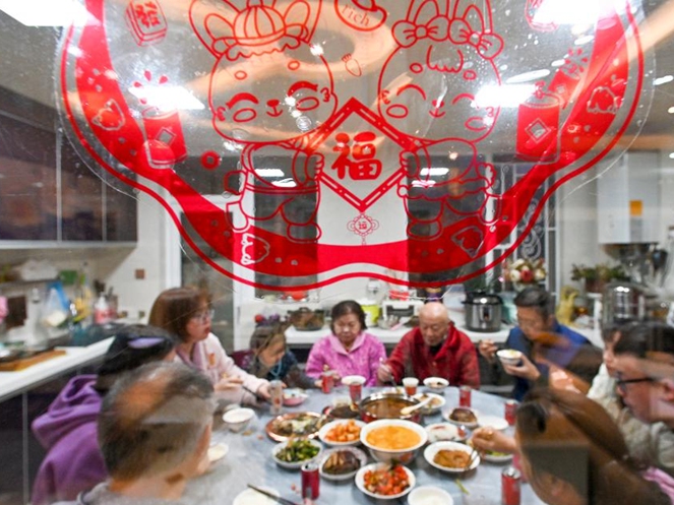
I want to know how far the plate of food @ (x=384, y=481) is from the bowl of soup @ (x=393, y=440).
Answer:
14.3 centimetres
Tell me how far it is between the plate of meat dish @ (x=294, y=426) and the surface at (x=537, y=106).
Answer:
116.3 centimetres
Let me check the distance from the surface at (x=21, y=358) to the surface at (x=378, y=290).
Answer:
104.1 centimetres
The surface at (x=378, y=290) further away than the plate of meat dish @ (x=294, y=426)?
Answer:
no
Given the surface at (x=537, y=106) and the plate of food @ (x=384, y=481), return the one closer to the camera.
Answer:
the surface at (x=537, y=106)
So how far away from us is the bowl of soup @ (x=393, y=440) in this picture?
Answer:
109.4 centimetres
